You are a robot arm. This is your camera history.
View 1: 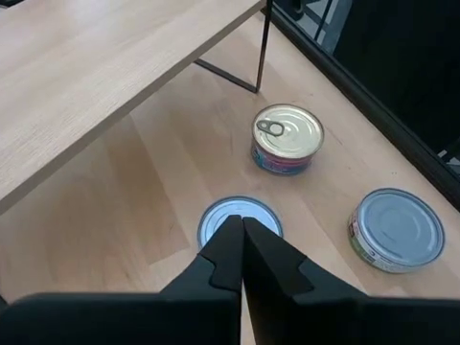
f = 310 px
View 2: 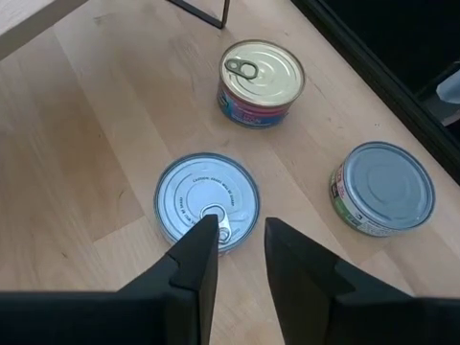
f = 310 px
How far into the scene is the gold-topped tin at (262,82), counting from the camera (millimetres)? 296
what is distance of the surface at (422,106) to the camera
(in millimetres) 347
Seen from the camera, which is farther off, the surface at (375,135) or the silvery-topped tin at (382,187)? surface at (375,135)
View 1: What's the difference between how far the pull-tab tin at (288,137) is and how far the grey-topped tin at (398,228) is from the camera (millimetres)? 49
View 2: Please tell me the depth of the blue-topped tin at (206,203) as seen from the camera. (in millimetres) 246
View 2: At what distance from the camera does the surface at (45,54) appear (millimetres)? 319
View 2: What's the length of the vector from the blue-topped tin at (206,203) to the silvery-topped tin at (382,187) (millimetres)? 153
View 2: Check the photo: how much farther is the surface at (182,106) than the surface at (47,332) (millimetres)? 283
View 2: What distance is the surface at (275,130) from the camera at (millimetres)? 324
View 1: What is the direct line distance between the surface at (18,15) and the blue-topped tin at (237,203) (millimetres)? 291
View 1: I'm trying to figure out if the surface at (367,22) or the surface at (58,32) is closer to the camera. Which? surface at (58,32)
